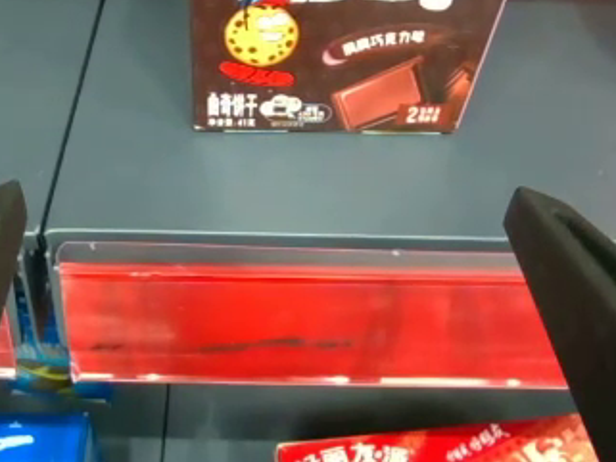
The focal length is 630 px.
The depth of pixel (499, 81) is 23.6 cm.
The direct distance between pixel (499, 81) and pixel (415, 64) works out to 5.4 cm.
The straight-line distance between the red shelf rail near (382, 321) and pixel (20, 447) is 31.9 cm.
Comparing pixel (20, 447) with pixel (438, 323), the nearer to the camera is pixel (438, 323).
Looking through the camera, pixel (104, 395) is about 51.4 cm away.
The red shelf rail near (382, 321) lies at roughly 19.2 cm from the camera.
